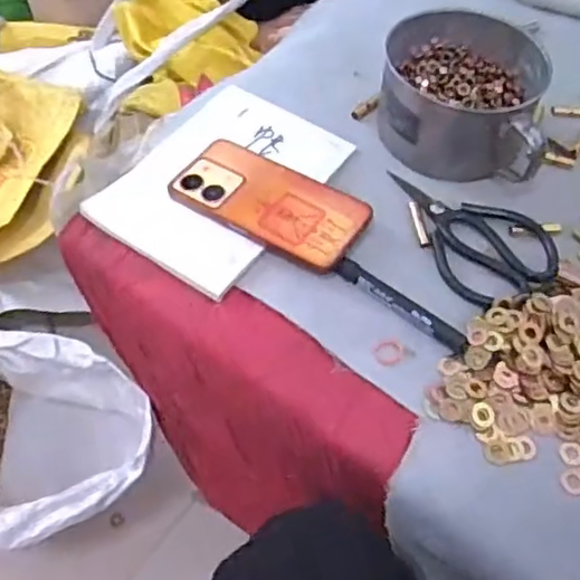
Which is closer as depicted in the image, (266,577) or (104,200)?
(266,577)

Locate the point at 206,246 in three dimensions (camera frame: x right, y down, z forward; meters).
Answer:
(-0.067, -0.037, 0.554)

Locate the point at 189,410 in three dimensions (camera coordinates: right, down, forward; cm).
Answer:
(-9.1, 10.7, 64.4)

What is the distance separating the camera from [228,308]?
1.719ft

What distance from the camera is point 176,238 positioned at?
1.836 feet

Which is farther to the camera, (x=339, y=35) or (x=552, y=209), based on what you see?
(x=339, y=35)

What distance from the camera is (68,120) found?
3.263ft

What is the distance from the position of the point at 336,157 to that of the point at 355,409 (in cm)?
23.5

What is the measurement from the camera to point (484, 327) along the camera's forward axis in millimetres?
513

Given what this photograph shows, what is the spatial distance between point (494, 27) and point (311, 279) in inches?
11.26

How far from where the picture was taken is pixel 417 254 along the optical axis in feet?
1.83

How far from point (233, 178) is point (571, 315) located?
0.956 feet

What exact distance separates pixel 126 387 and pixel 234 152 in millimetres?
290

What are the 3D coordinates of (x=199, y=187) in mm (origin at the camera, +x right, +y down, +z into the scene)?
(-77, -88, 576)

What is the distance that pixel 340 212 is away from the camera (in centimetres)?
55.3

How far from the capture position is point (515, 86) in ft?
2.00

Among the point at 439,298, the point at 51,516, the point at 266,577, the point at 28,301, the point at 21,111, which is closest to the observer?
the point at 266,577

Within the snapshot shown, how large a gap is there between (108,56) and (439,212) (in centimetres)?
71.6

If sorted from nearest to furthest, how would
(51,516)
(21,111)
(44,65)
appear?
(51,516) < (21,111) < (44,65)

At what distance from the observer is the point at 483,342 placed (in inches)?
19.95

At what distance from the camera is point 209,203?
1.862 feet

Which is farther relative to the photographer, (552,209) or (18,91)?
(18,91)

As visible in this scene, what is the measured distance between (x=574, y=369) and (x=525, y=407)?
4.6 cm
